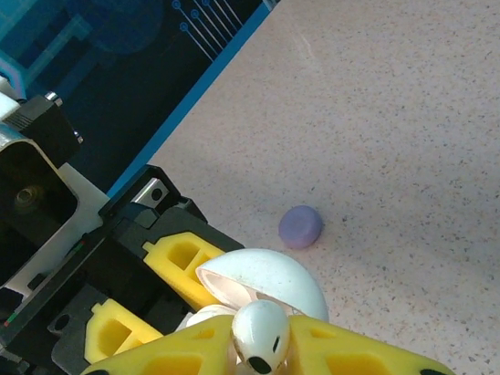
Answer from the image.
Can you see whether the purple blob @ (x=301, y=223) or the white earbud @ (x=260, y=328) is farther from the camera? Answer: Between the white earbud @ (x=260, y=328) and the purple blob @ (x=301, y=223), the one that lies farther from the camera is the purple blob.
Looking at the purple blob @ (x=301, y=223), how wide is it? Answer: In reality, the purple blob @ (x=301, y=223) is 2.0 inches wide.
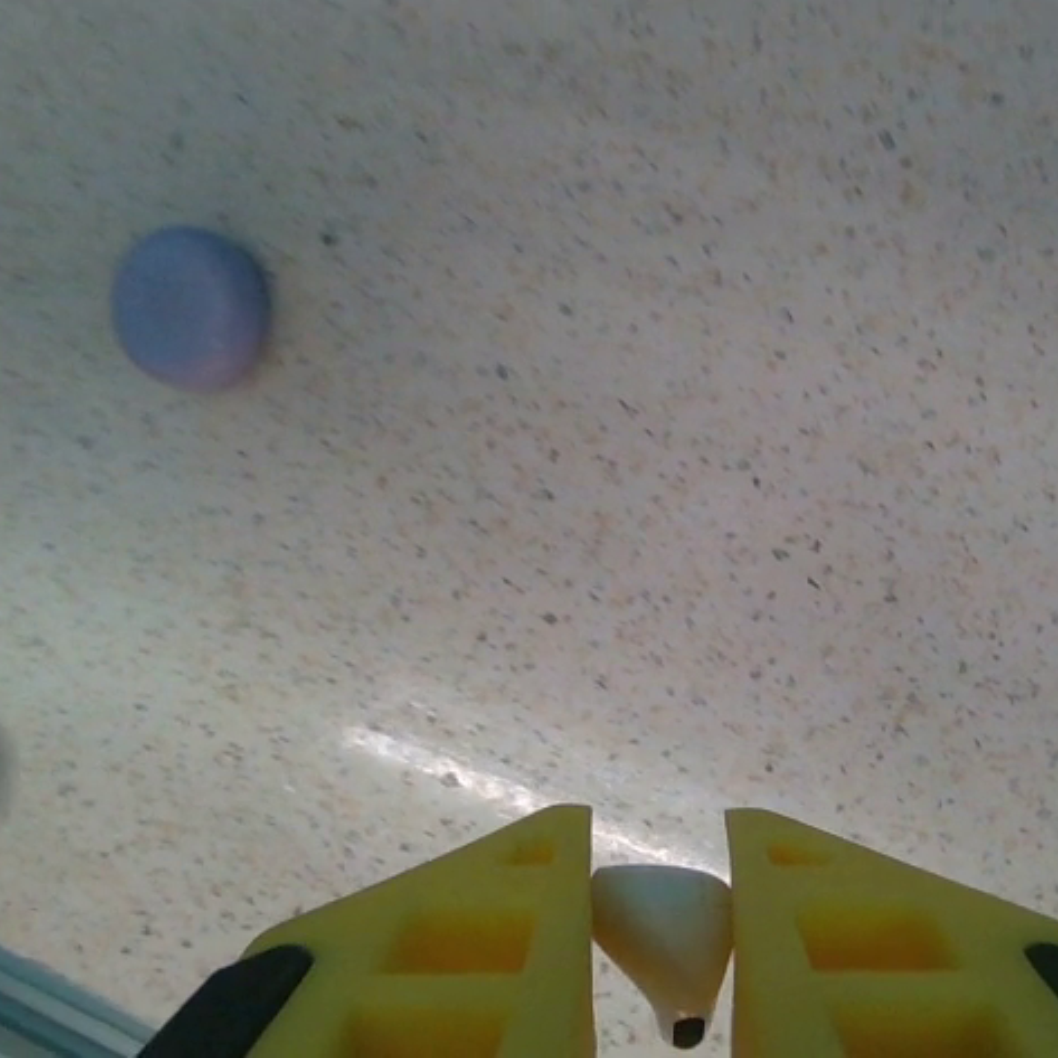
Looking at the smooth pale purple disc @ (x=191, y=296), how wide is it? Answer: In reality, the smooth pale purple disc @ (x=191, y=296) is 1.9 inches wide.
